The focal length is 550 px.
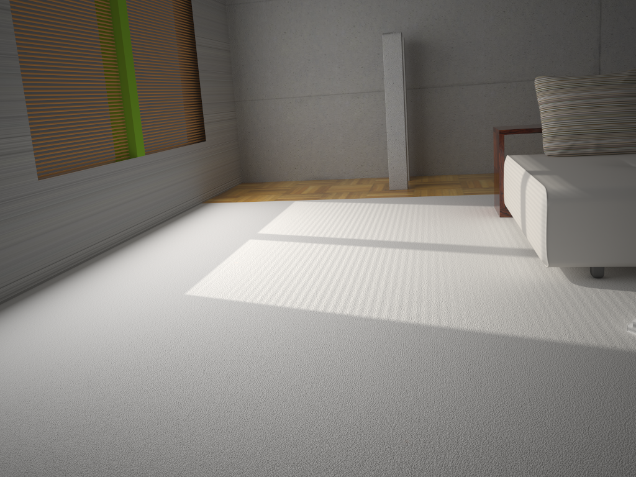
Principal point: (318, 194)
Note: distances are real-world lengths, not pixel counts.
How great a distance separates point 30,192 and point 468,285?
2.76m

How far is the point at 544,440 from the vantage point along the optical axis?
5.49ft

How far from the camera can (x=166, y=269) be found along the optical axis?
12.2 feet

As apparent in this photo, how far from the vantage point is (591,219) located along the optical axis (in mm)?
2852

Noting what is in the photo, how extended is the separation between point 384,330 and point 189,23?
5106 mm

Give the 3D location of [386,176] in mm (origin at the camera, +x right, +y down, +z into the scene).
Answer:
(880, -237, 7039)

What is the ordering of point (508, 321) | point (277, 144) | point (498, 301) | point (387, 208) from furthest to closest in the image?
point (277, 144), point (387, 208), point (498, 301), point (508, 321)

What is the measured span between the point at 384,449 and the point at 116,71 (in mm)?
4025

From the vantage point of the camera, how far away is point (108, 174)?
4370 millimetres

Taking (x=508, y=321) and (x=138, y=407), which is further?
(x=508, y=321)

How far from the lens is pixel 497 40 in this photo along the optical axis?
648cm

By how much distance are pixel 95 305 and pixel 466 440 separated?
7.31ft

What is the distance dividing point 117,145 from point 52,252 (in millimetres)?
1236

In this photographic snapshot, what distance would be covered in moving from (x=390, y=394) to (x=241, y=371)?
63 cm

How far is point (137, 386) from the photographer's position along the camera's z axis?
217 centimetres

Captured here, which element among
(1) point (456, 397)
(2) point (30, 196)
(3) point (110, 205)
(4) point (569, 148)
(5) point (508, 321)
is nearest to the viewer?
(1) point (456, 397)

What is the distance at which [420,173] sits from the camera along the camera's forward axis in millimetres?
6948

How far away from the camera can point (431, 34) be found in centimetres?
661

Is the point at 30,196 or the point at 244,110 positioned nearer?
the point at 30,196

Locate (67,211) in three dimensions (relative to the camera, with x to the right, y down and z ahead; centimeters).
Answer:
(-176, 12, 386)

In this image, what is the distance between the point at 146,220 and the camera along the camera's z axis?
4.93 m

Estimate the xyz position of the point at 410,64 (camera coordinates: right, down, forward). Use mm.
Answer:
(1137, -1589, 6726)

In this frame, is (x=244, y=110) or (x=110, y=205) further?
(x=244, y=110)
